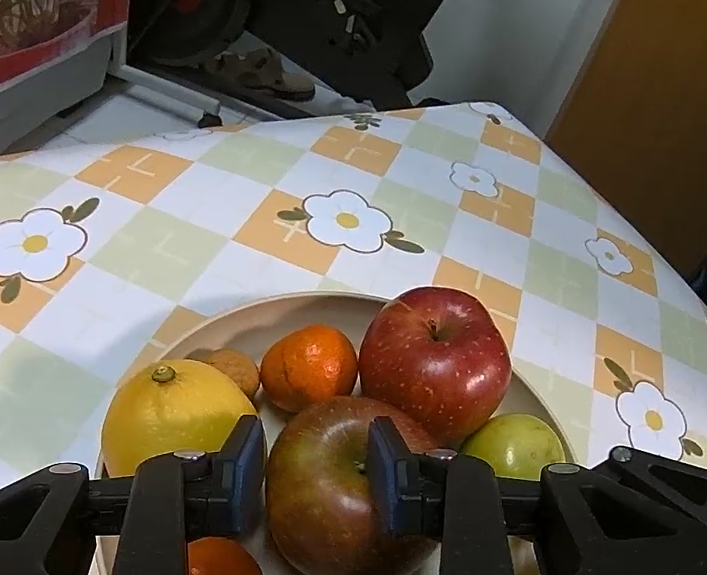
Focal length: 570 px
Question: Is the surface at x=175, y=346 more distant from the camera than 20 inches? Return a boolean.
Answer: false

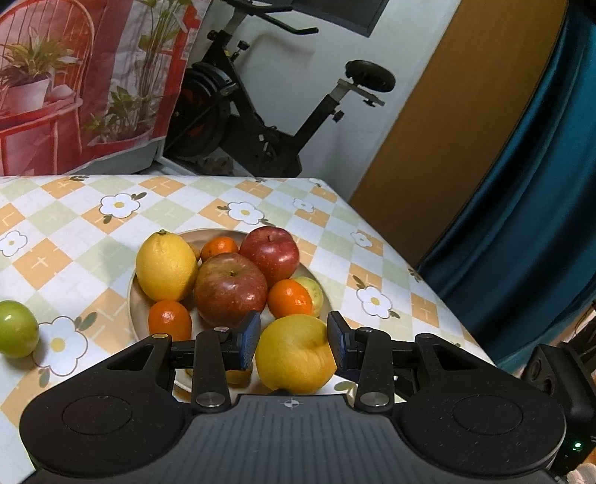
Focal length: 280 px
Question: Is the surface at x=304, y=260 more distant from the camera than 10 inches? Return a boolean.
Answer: true

